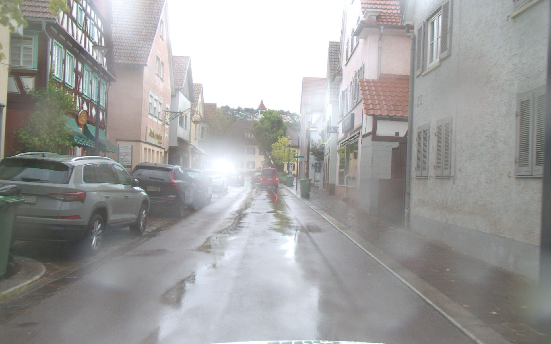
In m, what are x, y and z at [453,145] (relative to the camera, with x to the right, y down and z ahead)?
(3.64, -0.48, 9.71)

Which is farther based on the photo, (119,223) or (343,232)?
(343,232)

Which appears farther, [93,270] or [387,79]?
[387,79]

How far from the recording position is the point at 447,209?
32.7 feet

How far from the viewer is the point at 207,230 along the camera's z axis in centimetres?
1180

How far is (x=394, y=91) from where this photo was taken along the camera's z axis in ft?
61.1

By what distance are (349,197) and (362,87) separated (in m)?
6.71

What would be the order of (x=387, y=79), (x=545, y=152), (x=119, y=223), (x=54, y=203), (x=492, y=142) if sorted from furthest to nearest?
(x=387, y=79)
(x=119, y=223)
(x=492, y=142)
(x=54, y=203)
(x=545, y=152)

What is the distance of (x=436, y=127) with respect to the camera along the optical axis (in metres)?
10.8

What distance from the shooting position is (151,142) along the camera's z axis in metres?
31.1

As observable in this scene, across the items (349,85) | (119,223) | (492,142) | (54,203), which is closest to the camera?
(54,203)

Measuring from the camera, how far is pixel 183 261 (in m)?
7.70

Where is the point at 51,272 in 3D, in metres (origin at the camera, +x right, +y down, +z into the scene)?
(-3.49, 1.50, 7.07)

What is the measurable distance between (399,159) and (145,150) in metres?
18.2

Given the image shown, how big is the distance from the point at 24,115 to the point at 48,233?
34.4ft

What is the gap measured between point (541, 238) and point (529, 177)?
90cm

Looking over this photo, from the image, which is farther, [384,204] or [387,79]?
[387,79]

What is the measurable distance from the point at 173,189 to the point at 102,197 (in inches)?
270

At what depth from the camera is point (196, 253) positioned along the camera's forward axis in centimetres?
851

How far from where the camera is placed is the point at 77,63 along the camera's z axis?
64.0 feet

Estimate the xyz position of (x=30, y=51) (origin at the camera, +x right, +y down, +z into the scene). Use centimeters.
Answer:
(-839, -377, 1560)

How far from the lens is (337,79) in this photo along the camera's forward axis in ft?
97.0

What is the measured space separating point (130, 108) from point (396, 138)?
17.9 metres
